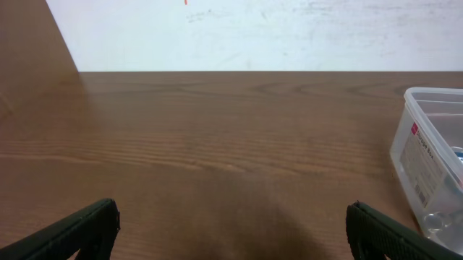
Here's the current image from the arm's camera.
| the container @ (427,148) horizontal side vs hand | Right |
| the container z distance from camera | 22.4 centimeters |
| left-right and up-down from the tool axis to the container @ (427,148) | 18.8 centimeters to the right, 4.2 centimeters down |
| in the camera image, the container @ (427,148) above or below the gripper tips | Above |
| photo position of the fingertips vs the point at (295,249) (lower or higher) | Higher |
